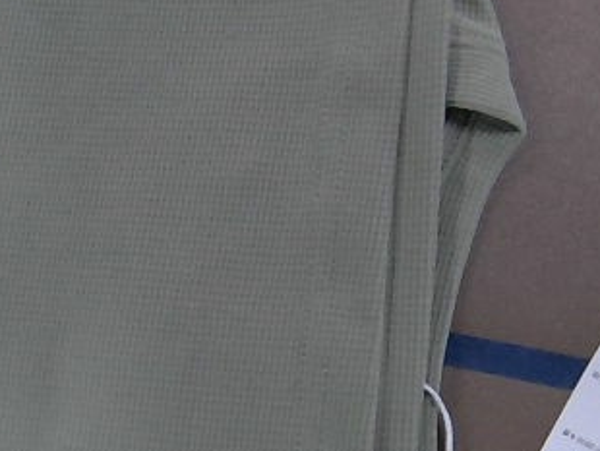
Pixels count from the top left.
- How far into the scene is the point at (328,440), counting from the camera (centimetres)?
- It's about 25.6 cm away.
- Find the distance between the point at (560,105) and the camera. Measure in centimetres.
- Roughly 27.9 cm from the viewpoint.
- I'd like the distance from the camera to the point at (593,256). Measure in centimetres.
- 26.9 cm from the camera.
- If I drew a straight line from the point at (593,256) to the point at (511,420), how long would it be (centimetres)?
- My estimate is 5.3 cm.
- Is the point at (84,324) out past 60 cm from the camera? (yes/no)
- No.
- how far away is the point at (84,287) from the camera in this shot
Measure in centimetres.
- That's 26.7 cm.
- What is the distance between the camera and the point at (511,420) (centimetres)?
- It's 26.1 cm away.
